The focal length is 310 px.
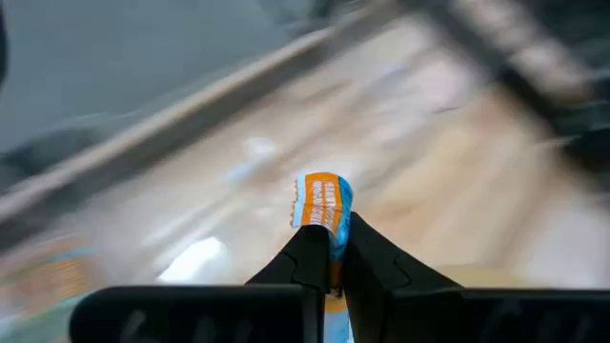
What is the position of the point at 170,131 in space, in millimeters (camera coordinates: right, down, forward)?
(-142, -44, 319)

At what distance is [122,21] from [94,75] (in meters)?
0.086

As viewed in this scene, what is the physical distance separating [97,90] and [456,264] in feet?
1.462

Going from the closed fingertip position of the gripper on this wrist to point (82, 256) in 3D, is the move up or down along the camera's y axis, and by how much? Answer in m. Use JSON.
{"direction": "down", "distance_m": 0.052}

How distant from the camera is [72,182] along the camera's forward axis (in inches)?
10.85

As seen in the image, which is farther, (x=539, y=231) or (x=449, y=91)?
(x=449, y=91)

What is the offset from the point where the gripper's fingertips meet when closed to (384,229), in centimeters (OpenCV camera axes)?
(7.9, 4.3, 24.4)

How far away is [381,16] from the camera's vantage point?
0.478 meters

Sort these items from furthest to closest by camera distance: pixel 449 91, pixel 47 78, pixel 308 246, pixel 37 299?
1. pixel 449 91
2. pixel 47 78
3. pixel 37 299
4. pixel 308 246

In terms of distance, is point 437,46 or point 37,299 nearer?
point 37,299

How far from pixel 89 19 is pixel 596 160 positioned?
2.333 feet

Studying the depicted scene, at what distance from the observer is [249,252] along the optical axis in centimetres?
30.6

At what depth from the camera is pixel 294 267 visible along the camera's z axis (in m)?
0.067

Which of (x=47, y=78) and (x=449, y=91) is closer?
(x=47, y=78)

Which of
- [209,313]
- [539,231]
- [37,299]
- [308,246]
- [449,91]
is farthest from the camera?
[449,91]

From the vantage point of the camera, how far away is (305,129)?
37.7 cm

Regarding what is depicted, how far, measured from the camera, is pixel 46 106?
0.306 metres

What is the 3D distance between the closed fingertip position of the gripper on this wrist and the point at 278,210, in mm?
224

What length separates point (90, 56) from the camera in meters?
0.340

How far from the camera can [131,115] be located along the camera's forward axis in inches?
12.62

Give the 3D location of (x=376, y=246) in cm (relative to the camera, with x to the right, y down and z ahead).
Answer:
(1.7, 1.8, 7.8)

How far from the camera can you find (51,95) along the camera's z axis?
313 millimetres

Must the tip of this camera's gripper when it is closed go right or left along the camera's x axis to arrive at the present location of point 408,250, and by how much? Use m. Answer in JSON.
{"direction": "right", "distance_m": 0.105}

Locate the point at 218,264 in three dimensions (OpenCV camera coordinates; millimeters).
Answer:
(-84, 85, 294)

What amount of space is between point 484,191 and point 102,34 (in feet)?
1.690

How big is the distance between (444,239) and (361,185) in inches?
4.71

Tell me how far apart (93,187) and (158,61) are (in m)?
0.164
